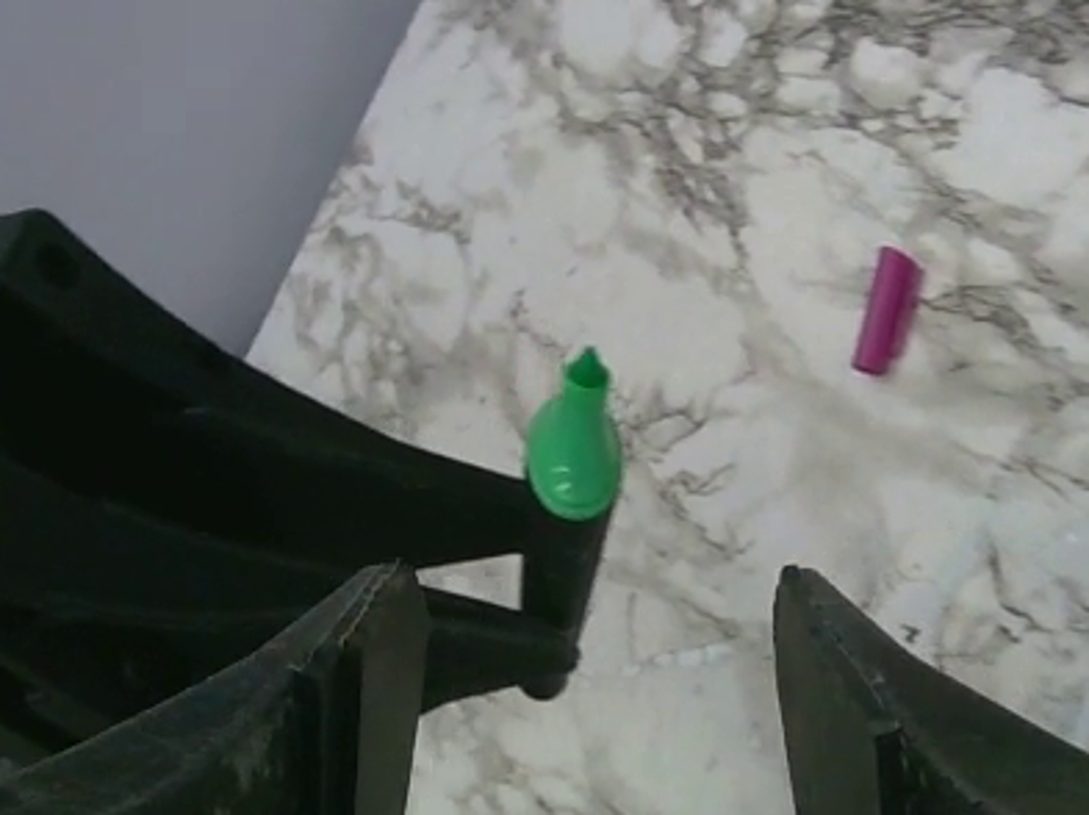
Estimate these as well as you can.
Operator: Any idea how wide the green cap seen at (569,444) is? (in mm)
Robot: Roughly 15 millimeters.
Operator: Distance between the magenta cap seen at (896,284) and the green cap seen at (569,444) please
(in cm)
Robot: About 20.7 centimeters.
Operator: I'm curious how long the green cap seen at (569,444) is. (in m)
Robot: around 0.027 meters
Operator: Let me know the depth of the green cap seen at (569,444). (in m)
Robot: About 0.179 meters from the camera.
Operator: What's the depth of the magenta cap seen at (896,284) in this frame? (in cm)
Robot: It's roughly 35.4 centimeters from the lens.
